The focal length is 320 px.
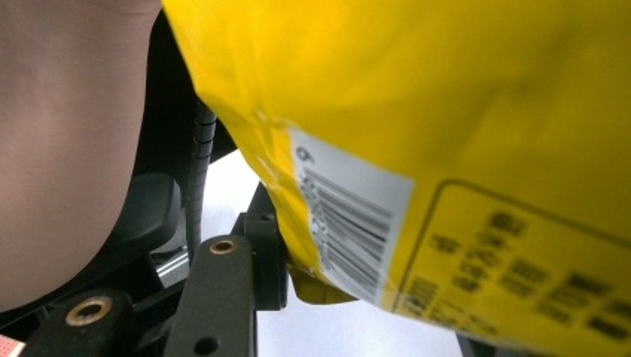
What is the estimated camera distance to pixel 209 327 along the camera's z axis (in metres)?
0.06

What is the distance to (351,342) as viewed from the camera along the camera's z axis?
20.3cm

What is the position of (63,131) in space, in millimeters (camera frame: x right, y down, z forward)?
(-116, -21, 148)

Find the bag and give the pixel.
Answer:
[447, 149]

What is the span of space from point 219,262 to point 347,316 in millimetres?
160

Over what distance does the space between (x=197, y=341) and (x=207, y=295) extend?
0.01 m

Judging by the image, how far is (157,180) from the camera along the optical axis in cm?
28.5

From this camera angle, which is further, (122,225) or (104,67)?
(122,225)

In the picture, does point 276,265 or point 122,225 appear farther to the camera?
point 122,225

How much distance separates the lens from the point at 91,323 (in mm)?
64

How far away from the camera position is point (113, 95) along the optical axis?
6.08 inches

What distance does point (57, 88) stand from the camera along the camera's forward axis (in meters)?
0.14

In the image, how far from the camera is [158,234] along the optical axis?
0.25 meters

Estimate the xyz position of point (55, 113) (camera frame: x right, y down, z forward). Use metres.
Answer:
(-0.115, -0.029, 0.143)

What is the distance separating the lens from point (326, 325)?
216 mm

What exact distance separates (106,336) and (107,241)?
21.5cm

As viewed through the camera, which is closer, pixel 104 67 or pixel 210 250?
pixel 210 250
